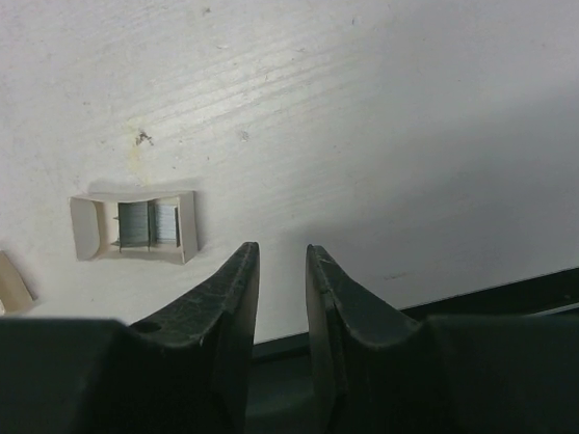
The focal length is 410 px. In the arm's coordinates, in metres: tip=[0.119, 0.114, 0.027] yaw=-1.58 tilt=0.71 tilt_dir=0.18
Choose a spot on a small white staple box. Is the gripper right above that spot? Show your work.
Small white staple box: pixel (150, 225)
Going straight down, the gripper lands at: (293, 232)
Offset right in the image ≈ -0.066 m
Offset up in the image ≈ 0.001 m
Image right, in the arm's axes = (cos(yaw), sin(yaw)) = (cos(-1.58), sin(-1.58)) = (-0.009, -1.000)
Image up, in the arm's axes = (-sin(yaw), cos(yaw)) = (1.000, -0.009)
Move = offset right · image right + offset up · image up = -0.066 · (-0.009, -1.000) + 0.001 · (1.000, -0.009) = (0.002, 0.066) m
Goal = tip + move = (0.119, 0.114) + (0.002, 0.066) = (0.121, 0.180) m
Length of the move = √(0.002² + 0.066²) = 0.066 m
Lined up (within 0.02 m)? 0.066 ≥ 0.02, so no
